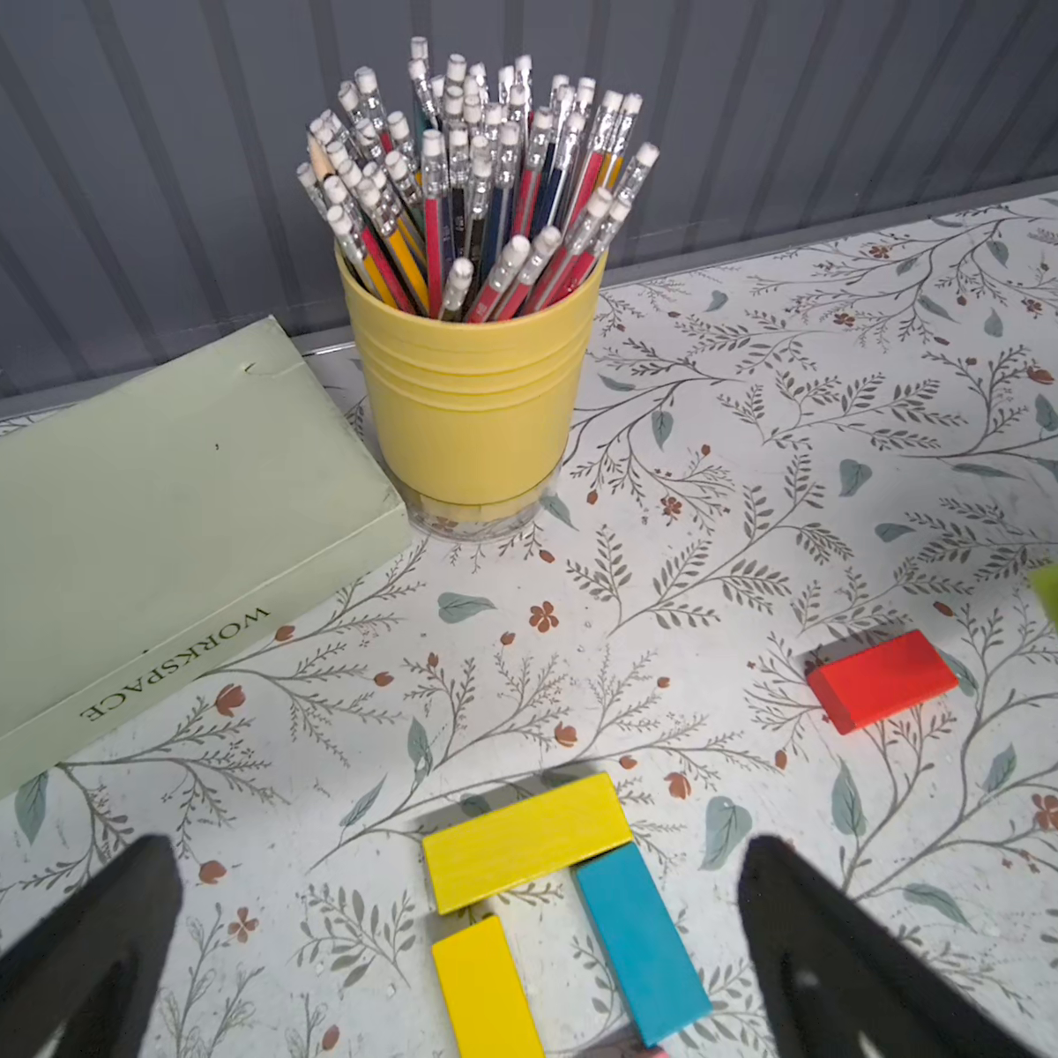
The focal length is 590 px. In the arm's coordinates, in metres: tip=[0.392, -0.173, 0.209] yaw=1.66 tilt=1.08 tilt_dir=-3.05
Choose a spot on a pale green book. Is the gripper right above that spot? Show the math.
Pale green book: pixel (87, 566)
Going straight down, the gripper lands at: (460, 929)
Error right in the picture ≈ -0.192 m
Error up in the picture ≈ 0.149 m
Picture right, in the arm's axes = (cos(yaw), sin(yaw)) = (cos(1.66), sin(1.66)) = (-0.089, 0.996)
Picture up, in the arm's axes = (-sin(yaw), cos(yaw)) = (-0.996, -0.089)
Move = error right × picture right + error up × picture up = -0.192 × (-0.089, 0.996) + 0.149 × (-0.996, -0.089) = (-0.131, -0.204) m
Goal = tip + move = (0.392, -0.173) + (-0.131, -0.204) = (0.261, -0.377) m
Length of the move = √((-0.131)² + (-0.204)²) = 0.242 m
Lined up (within 0.02 m)? 0.242 ≥ 0.02, so no
